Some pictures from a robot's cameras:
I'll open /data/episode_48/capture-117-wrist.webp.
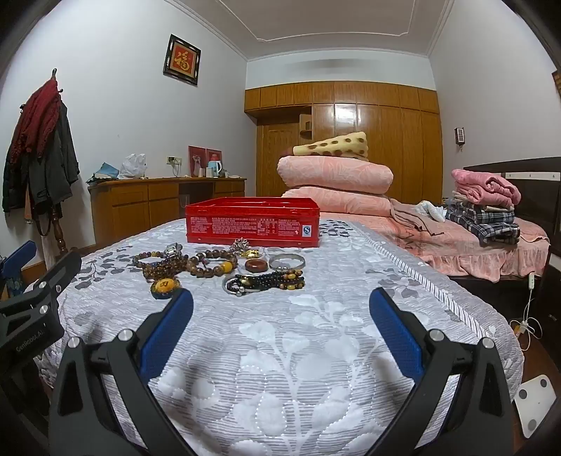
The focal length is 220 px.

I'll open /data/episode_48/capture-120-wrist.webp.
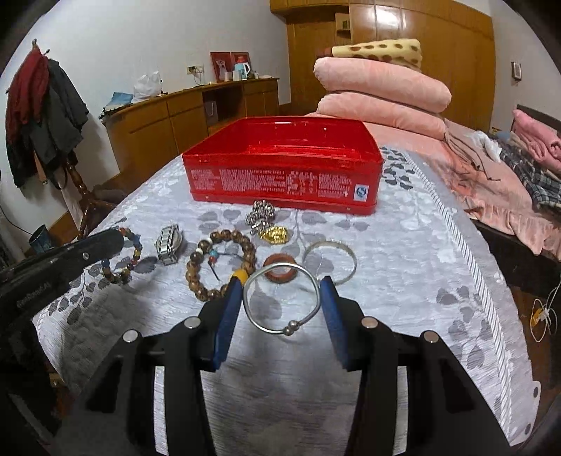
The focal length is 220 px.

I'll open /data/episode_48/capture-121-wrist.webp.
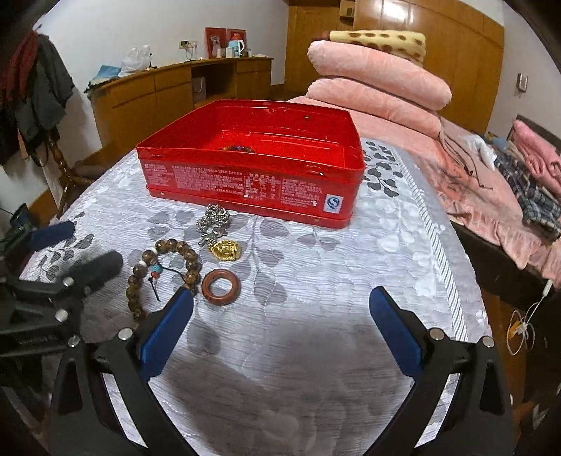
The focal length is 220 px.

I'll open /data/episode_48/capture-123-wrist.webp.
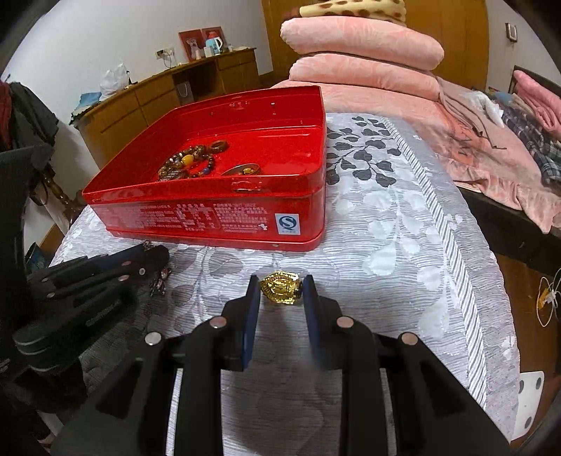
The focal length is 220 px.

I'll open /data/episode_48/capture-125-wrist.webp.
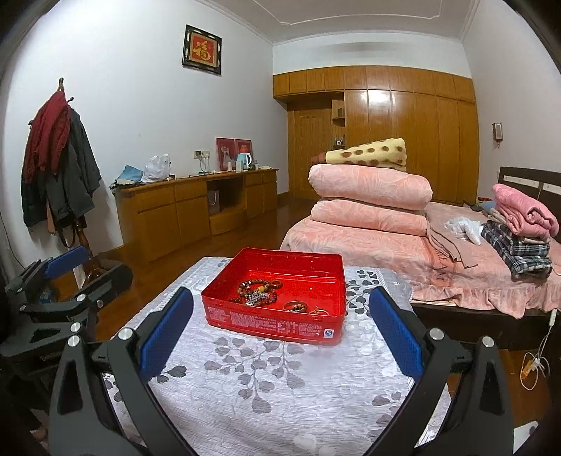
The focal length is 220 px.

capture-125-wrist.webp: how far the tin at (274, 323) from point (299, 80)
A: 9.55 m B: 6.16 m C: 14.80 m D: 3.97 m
D
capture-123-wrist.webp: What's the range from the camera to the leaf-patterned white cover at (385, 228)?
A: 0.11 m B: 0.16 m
B
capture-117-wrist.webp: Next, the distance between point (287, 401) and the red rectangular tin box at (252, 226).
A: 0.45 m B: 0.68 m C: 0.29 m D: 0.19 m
C
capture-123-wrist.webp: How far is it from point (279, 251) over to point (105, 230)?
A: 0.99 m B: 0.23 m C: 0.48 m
B
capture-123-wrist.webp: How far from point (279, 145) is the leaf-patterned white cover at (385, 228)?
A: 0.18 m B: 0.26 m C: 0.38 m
A
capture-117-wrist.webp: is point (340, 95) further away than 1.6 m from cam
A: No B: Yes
B
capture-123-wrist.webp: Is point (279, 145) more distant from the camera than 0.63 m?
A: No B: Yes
A
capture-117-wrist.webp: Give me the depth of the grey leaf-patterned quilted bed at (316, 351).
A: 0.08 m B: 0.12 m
B
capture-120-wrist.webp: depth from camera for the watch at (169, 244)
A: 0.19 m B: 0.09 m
A
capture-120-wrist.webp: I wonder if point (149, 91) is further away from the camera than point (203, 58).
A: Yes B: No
B
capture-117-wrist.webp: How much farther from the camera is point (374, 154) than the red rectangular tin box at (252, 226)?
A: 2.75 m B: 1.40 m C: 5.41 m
A
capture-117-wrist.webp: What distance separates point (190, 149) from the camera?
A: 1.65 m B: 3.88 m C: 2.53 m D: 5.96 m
C
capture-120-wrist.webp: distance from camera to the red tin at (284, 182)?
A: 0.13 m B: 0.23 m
B
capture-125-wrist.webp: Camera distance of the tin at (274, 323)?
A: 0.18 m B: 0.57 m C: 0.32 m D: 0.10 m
C
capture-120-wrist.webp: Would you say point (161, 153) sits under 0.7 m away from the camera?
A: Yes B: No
B
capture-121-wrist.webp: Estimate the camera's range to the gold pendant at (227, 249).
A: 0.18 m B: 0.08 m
A
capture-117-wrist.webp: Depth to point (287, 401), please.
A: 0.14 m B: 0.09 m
B
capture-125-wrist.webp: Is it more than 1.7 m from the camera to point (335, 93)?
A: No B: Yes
B
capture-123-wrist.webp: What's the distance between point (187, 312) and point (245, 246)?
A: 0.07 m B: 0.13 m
A
